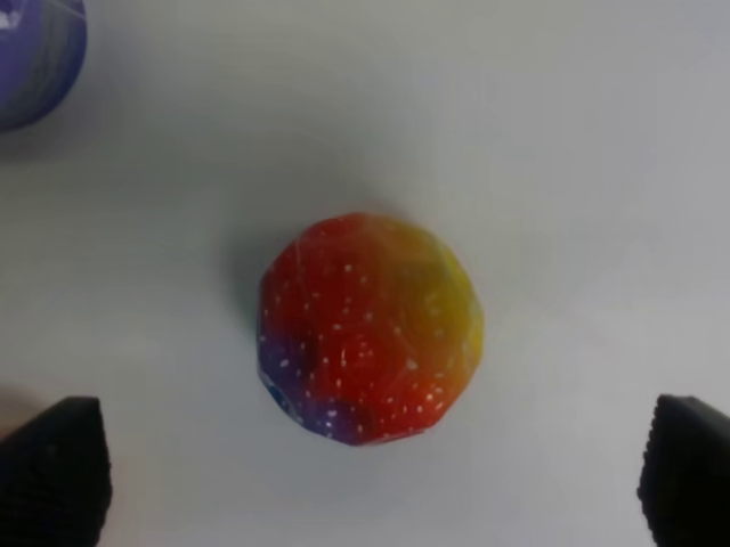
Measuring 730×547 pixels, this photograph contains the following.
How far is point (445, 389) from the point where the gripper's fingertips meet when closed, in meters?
0.058

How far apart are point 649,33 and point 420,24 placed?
2.91 inches

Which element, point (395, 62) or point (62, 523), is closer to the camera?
point (62, 523)

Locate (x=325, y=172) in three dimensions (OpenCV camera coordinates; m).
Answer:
(-0.014, -0.033, 0.226)

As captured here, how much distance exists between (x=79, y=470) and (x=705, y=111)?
0.693 ft

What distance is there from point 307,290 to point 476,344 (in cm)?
5.0

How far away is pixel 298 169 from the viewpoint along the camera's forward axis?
0.741 ft

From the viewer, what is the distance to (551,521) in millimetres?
237

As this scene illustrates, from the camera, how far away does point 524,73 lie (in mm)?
226

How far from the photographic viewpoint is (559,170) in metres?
0.228

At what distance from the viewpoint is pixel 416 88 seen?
8.86 inches

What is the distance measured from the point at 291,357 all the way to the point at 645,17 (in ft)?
0.519

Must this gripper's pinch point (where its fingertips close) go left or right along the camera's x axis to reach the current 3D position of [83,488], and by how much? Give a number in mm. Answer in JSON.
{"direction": "left", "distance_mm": 49}

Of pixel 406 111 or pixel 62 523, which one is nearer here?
pixel 62 523

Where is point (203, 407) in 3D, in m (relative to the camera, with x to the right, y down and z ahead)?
(-0.054, 0.044, 0.231)

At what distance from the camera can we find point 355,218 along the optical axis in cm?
19.1

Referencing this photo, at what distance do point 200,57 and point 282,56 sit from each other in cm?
2.6

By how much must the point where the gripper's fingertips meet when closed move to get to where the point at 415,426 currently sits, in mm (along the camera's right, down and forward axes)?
(10, 9, 58)

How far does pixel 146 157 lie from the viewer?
225 millimetres

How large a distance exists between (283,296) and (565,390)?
0.357 ft

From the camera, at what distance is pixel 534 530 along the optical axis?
237mm

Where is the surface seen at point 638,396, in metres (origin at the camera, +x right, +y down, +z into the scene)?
(0.090, 0.041, 0.234)

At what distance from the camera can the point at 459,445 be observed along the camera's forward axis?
0.768 ft

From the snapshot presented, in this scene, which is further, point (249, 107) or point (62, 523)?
point (249, 107)

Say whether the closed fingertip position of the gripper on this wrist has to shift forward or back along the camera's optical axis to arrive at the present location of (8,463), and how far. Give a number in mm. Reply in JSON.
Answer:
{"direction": "back", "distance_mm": 27}
